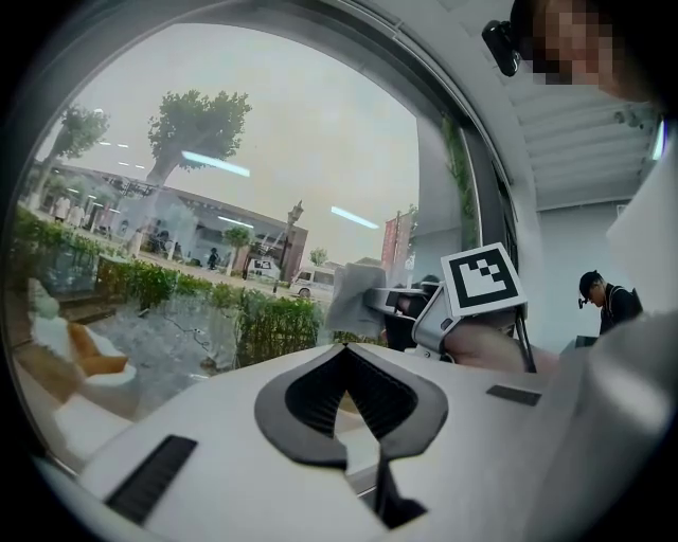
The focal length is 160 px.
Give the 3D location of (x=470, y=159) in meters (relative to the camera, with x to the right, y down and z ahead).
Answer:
(0.818, -0.677, 0.725)

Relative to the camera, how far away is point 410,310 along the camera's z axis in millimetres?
162

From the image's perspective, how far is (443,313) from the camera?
123mm

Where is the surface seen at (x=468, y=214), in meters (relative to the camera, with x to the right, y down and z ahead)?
(0.699, -0.286, 0.716)

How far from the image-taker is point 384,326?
0.697 feet

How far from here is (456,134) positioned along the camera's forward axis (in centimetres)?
80.8

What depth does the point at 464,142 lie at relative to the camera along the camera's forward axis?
76.0 cm

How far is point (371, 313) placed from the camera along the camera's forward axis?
22.5 centimetres

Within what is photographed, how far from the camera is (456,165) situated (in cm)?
80.3

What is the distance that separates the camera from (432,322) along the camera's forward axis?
12.4cm

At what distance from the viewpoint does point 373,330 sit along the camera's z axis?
216 millimetres
